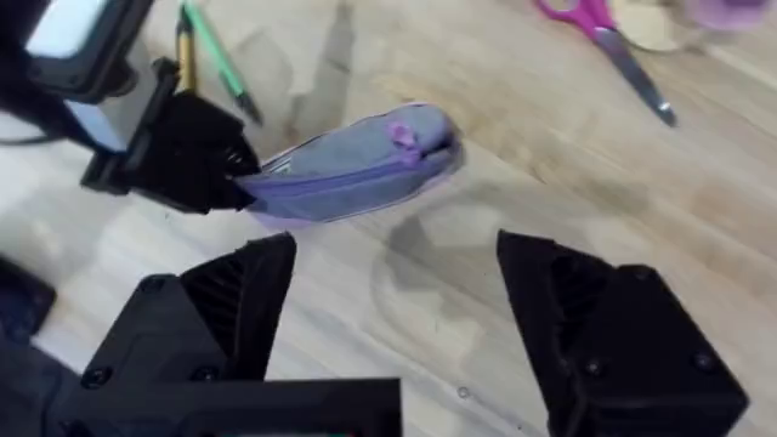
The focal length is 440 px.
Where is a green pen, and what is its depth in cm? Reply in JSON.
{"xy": [236, 89], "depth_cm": 46.3}
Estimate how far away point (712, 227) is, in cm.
42.7
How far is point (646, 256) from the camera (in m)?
0.434
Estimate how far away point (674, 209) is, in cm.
43.0
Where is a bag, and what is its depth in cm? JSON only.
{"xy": [366, 165], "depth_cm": 36.5}
